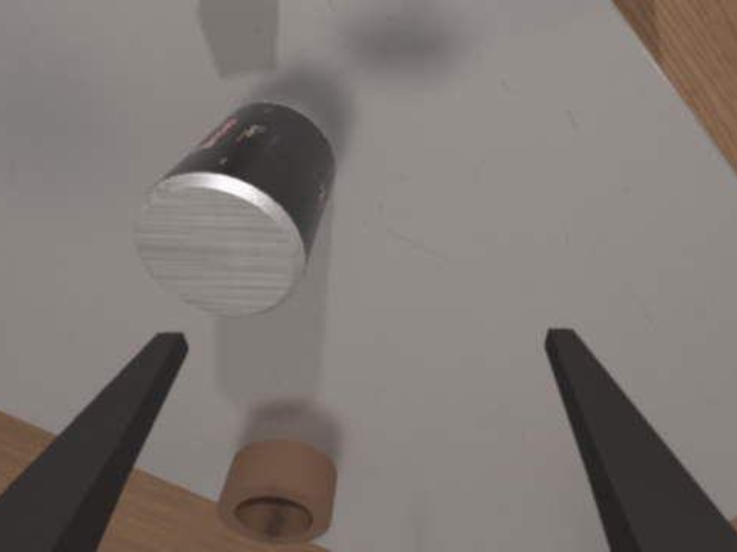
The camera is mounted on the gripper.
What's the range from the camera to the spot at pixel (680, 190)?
Approximately 11.2 in
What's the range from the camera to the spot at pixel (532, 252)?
Approximately 12.5 in
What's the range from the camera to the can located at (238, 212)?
Approximately 7.6 in
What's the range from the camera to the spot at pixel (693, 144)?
Approximately 10.5 in
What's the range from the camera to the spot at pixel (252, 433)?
Approximately 18.1 in
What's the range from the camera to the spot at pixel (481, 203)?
Approximately 11.8 in
